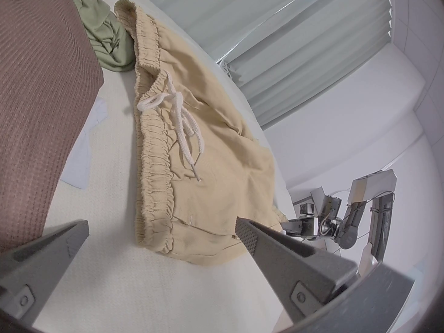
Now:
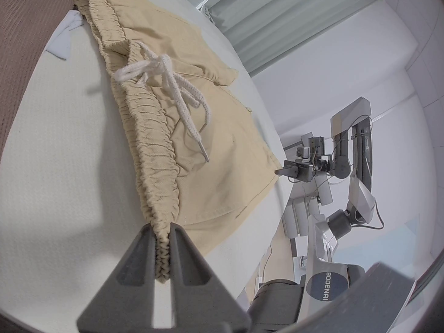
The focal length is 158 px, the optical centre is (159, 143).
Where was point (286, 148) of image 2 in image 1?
[295, 203]
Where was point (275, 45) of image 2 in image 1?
[288, 100]
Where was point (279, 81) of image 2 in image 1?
[291, 135]
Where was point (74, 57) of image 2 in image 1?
[94, 182]
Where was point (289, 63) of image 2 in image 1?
[301, 117]
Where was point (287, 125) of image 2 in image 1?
[297, 180]
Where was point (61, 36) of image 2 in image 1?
[79, 153]
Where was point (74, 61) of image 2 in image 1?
[94, 189]
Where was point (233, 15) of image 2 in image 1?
[250, 70]
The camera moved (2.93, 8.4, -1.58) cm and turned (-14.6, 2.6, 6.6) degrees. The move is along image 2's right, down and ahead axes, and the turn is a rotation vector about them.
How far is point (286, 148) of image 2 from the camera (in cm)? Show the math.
In image 1: (295, 203)
Lens distortion: too large to triangulate
Depth ≈ 195.2 cm
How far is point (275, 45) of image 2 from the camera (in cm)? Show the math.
In image 1: (288, 100)
Lens distortion: too large to triangulate
Depth ≈ 140.3 cm
